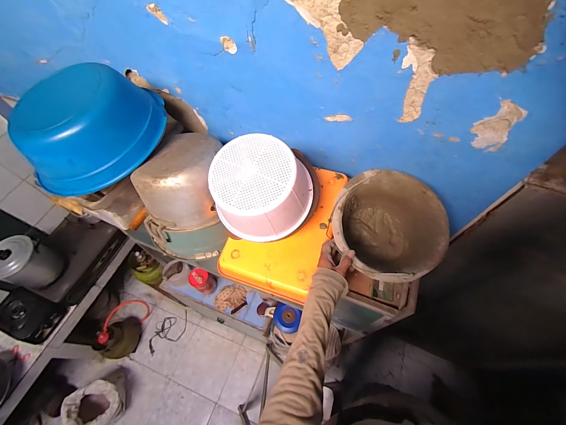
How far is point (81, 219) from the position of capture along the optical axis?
68.38 inches

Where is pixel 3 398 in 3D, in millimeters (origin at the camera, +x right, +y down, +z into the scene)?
(-1641, 1092, 1508)

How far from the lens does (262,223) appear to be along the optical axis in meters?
0.460

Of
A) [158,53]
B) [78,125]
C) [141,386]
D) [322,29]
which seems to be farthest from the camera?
[141,386]

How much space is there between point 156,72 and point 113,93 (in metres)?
0.198

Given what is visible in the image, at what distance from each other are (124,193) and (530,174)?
973mm

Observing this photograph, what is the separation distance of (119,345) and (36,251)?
3.157ft

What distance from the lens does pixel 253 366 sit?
2022mm

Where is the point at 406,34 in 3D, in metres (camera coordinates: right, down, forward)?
(0.204, -0.295, 0.425)

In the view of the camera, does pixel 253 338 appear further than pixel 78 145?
Yes

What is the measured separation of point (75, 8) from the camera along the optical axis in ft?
2.067

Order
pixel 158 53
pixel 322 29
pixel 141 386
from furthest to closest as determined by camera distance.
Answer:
1. pixel 141 386
2. pixel 158 53
3. pixel 322 29

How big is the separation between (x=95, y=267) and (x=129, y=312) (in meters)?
0.775

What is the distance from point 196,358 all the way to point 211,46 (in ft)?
7.218

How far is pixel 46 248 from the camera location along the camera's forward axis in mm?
1557

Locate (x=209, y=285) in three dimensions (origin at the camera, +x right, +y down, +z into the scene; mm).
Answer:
(-392, 390, 1369)

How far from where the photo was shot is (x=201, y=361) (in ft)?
6.698

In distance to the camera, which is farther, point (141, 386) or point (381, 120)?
point (141, 386)

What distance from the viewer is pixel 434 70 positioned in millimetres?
451

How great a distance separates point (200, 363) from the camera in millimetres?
2039

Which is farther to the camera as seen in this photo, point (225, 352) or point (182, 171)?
point (225, 352)

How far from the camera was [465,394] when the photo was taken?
1.705 meters

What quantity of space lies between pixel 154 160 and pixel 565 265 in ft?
3.765
